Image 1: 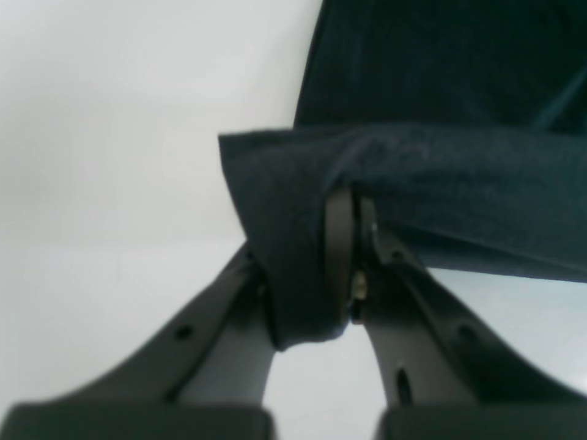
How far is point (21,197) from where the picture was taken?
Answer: Somewhere near 6.5 inches.
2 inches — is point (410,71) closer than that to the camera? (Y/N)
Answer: N
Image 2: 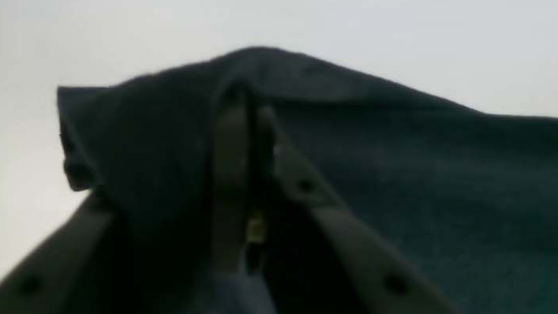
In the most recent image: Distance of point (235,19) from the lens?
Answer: Approximately 17.9 inches.
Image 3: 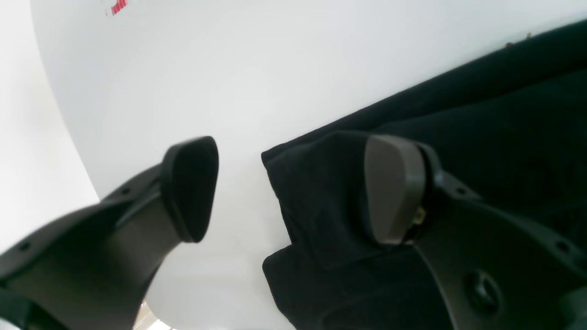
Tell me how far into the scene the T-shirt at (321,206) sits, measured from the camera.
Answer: Roughly 7.5 inches.
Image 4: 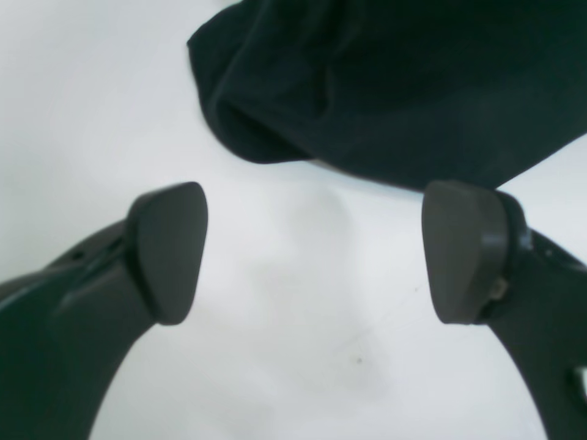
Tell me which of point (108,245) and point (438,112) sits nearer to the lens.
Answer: Point (108,245) is closest.
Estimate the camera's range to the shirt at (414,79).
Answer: Somewhere near 6.9 inches.
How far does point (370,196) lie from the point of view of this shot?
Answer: Roughly 6.4 inches from the viewpoint.
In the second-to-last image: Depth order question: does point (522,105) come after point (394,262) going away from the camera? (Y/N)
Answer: N
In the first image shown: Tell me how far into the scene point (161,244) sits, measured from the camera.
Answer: 6.7 inches, roughly.
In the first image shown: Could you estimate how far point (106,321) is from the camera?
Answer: Roughly 6.8 inches.
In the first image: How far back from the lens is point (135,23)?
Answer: About 6.3 inches from the camera.
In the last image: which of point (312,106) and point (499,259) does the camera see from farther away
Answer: Point (312,106), I'd say.
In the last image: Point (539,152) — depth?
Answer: I'd say 6.1 inches.
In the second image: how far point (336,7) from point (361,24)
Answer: Looks like 1.3 inches.
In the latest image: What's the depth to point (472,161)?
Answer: Roughly 6.3 inches.
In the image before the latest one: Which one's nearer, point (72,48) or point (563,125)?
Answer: Should be point (563,125).
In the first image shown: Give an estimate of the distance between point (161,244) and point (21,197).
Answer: 2.5 inches or so.
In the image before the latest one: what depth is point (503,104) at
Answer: I'd estimate 5.5 inches.
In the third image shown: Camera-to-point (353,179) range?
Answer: Looks like 7.0 inches.
